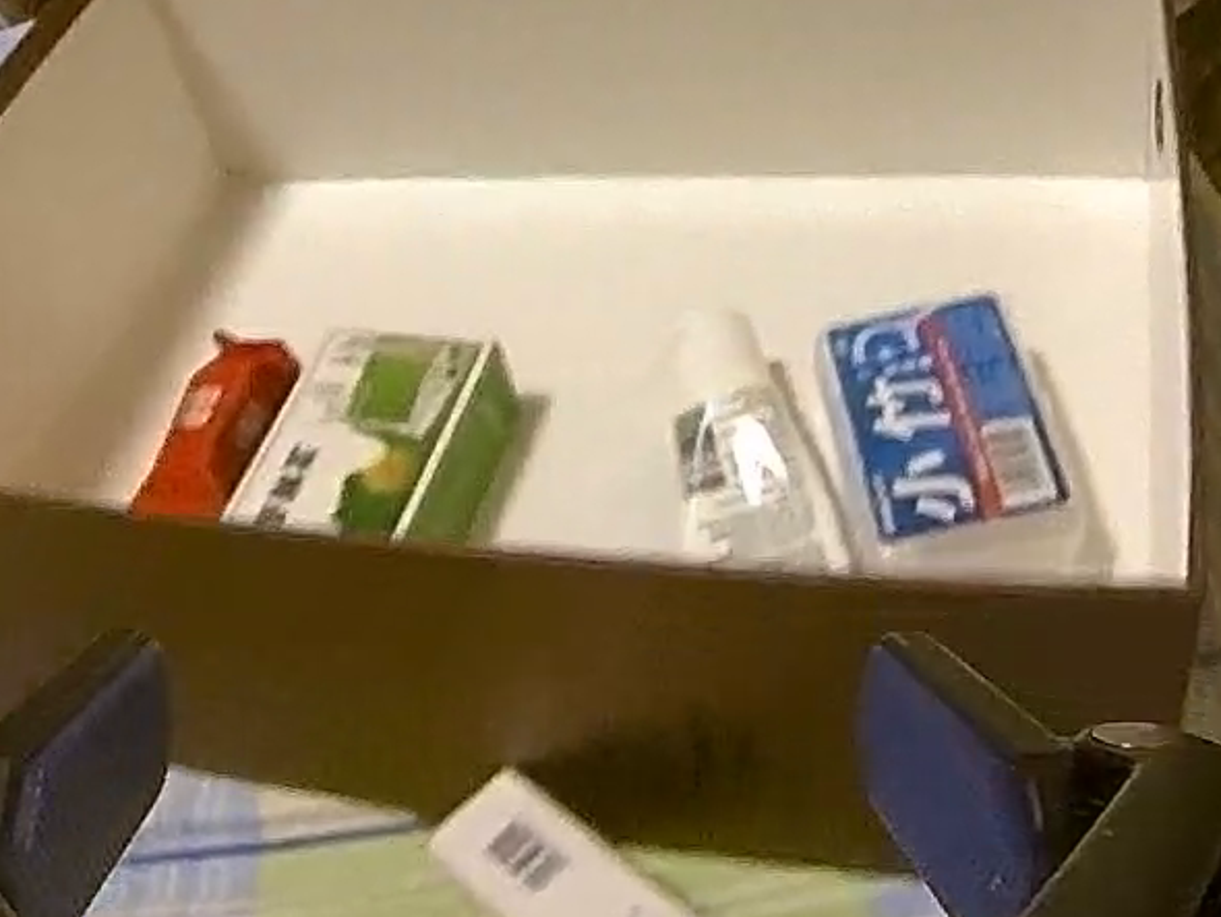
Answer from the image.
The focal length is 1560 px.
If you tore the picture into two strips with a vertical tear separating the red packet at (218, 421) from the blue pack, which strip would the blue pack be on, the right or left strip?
right
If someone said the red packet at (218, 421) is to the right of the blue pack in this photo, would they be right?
no
